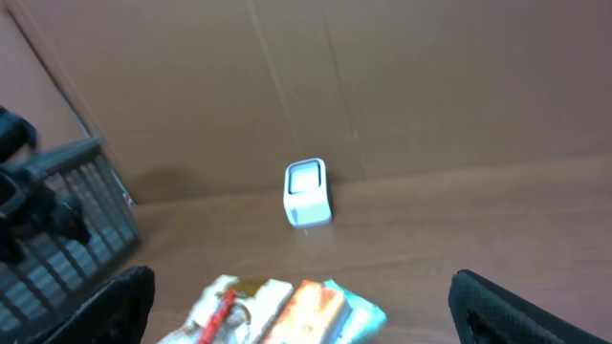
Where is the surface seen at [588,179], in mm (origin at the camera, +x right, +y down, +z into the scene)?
(463, 14, 499)

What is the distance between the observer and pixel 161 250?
2.372 feet

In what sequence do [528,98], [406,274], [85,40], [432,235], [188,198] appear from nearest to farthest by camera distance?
[406,274] < [432,235] < [528,98] < [85,40] < [188,198]

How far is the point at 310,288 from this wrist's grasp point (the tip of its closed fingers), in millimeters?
224

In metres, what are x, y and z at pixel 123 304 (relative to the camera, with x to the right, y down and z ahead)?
(-0.047, 0.035, 0.081)

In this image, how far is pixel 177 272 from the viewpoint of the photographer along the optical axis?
0.625m

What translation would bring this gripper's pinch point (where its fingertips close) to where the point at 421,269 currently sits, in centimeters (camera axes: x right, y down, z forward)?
(17.0, 10.8, 35.1)

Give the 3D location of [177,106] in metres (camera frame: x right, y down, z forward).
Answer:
(-0.324, -0.165, 0.795)

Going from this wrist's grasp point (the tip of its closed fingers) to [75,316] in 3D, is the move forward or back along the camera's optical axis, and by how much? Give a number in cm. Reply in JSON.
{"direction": "back", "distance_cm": 3.0}

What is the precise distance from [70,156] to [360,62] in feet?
1.938

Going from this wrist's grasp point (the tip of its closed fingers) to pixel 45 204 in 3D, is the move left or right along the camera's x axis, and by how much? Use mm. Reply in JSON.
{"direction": "left", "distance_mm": 378}

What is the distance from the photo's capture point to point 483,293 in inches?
3.07

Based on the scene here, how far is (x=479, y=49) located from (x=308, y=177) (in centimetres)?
38.4

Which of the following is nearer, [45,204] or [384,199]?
[45,204]

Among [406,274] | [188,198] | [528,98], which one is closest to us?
[406,274]

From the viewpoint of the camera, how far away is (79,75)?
85.3cm

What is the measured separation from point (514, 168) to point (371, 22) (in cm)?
38.3

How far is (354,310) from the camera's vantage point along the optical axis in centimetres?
29.1

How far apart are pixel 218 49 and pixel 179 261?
1.532 ft

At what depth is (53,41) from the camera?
32.38 inches

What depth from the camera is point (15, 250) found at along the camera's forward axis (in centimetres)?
48.1

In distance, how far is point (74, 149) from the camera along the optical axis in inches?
24.25

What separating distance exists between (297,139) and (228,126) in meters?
0.185

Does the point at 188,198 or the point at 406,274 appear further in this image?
the point at 188,198

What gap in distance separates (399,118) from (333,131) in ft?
0.468

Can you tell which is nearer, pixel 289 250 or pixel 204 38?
pixel 289 250

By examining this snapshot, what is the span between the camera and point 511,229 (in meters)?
0.458
